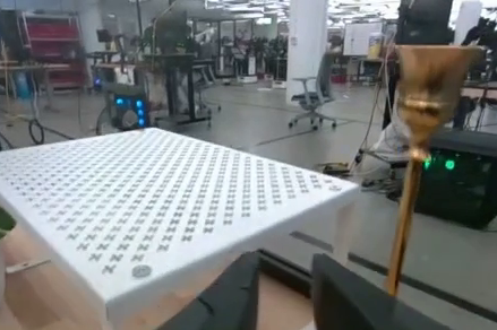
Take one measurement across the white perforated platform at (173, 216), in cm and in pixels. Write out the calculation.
Actual size ~ 22.7 cm
Edges: (37, 238), (357, 188)
Size in pixels = sqrt((357 - 37)**2 + (238 - 188)**2) = 324 px
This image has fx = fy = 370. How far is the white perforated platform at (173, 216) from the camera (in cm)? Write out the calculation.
Depth = focal length * actual size / size in pixels = 370 * 22.7 / 324 = 25.9 cm
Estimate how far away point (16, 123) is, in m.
4.483
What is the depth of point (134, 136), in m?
0.458
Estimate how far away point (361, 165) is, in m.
3.499
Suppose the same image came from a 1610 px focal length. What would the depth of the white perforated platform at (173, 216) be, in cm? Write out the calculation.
Depth = focal length * actual size / size in pixels = 1610 * 22.7 / 324 = 112.8 cm
